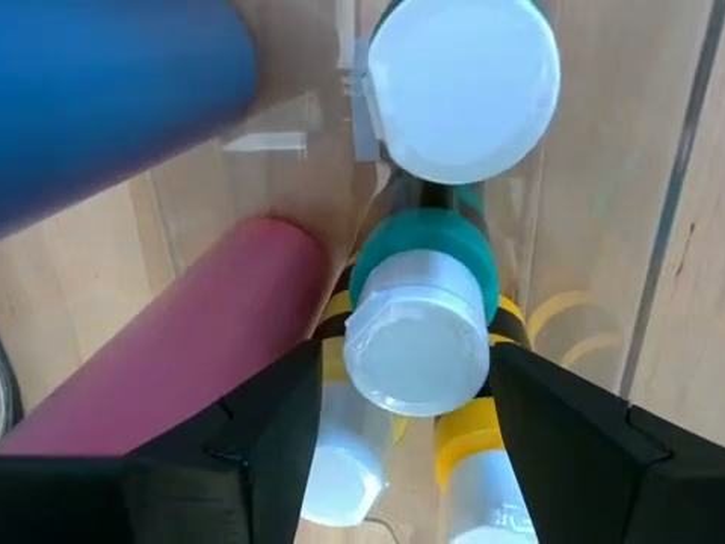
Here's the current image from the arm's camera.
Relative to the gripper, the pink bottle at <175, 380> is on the left.
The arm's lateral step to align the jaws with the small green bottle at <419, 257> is 1 mm right.
